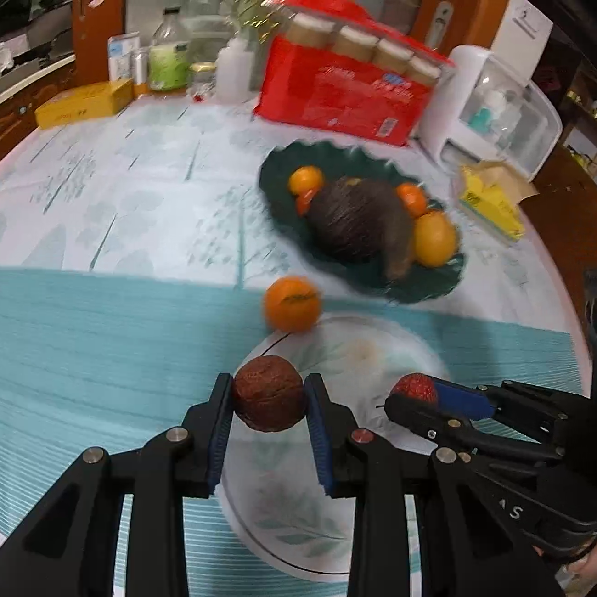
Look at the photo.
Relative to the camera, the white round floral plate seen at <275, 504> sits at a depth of 14.3 centimeters.
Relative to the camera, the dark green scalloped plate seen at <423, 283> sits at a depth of 23.4 centimeters.
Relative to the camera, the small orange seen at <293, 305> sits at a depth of 17.8 centimeters.
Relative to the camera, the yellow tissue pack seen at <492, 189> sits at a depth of 30.4 centimeters.
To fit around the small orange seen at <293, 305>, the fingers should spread 3.8 centimeters.
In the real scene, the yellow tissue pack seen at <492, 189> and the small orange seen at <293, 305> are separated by 40.6 centimeters, point to point.
